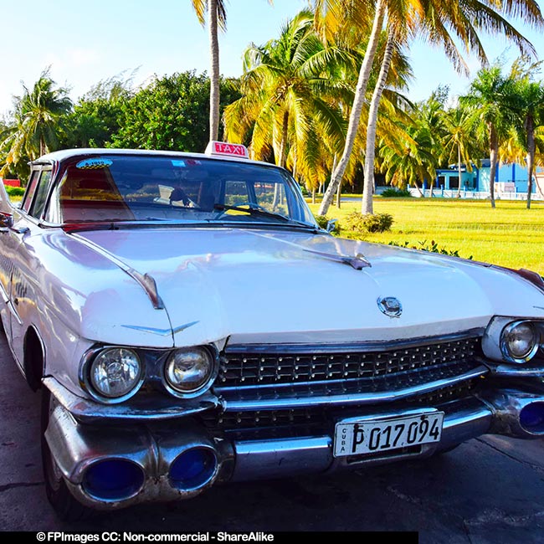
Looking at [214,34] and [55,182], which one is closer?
[55,182]

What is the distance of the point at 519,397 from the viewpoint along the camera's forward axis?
2727mm

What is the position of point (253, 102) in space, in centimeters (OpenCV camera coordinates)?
(-63, -571, 2017)

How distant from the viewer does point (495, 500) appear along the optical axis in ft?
9.87

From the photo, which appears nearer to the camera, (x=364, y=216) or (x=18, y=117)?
(x=364, y=216)

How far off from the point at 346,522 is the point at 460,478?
34.2 inches

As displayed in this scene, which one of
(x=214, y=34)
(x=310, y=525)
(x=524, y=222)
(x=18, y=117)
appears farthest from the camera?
(x=18, y=117)

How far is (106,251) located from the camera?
2791 mm

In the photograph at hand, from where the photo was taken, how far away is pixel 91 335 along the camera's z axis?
2.06 meters

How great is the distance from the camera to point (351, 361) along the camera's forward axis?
8.09ft

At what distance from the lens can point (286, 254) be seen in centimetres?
290

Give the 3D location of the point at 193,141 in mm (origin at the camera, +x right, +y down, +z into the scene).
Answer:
(-4176, -6989, 31938)

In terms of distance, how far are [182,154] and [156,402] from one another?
2.41 m

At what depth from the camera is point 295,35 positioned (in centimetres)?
2053

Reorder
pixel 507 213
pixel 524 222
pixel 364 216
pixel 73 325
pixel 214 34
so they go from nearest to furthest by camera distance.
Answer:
pixel 73 325 → pixel 214 34 → pixel 364 216 → pixel 524 222 → pixel 507 213

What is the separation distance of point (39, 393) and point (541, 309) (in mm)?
3165

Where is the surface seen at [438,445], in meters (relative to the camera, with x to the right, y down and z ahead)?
(0.70, 0.73, 2.53)

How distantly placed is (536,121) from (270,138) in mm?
24579

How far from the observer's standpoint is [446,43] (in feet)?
53.4

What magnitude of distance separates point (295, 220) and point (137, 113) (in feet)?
102

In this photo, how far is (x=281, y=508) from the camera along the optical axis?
281cm

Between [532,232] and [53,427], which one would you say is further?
[532,232]

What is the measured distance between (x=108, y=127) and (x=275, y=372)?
55.3m
